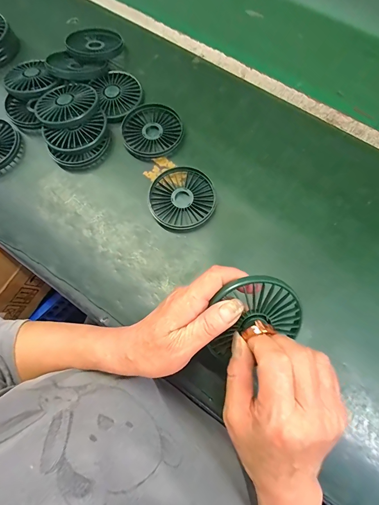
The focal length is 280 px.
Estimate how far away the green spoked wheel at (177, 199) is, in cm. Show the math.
Endpoints: (148, 199), (216, 199)
Physical size ≈ 8.9 cm
Size in pixels = 216 − 148 = 68 px
Distance = focal length × physical size / size in pixels = 280 × 8.9 / 68 = 36.6 cm
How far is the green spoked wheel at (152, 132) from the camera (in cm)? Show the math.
Endpoints: (121, 132), (183, 132)
Physical size ≈ 8.9 cm
Size in pixels = 183 − 121 = 62 px
Distance = focal length × physical size / size in pixels = 280 × 8.9 / 62 = 40.2 cm
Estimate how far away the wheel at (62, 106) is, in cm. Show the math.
Endpoints: (34, 113), (98, 99)
Physical size ≈ 9.1 cm
Size in pixels = √((98 − 34)² + (113 − 99)²) = 66 px
Distance = focal length × physical size / size in pixels = 280 × 9.1 / 66 = 38.6 cm
